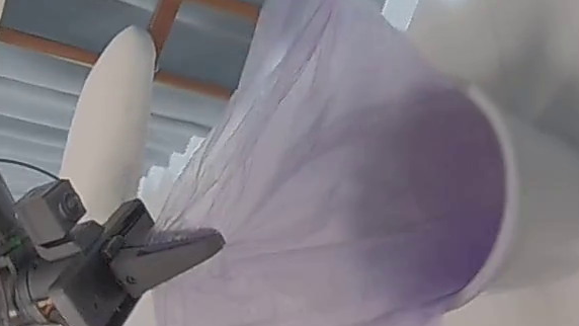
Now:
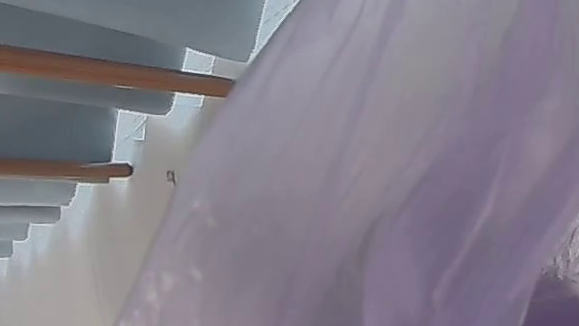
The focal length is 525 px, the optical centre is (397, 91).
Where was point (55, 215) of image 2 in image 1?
[210, 136]
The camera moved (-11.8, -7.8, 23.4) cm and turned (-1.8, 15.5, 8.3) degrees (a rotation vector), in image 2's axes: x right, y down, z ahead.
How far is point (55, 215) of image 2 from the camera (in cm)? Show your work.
Match in image 1: (210, 136)
Lens distortion: too large to triangulate
Estimated depth ≈ 95.9 cm
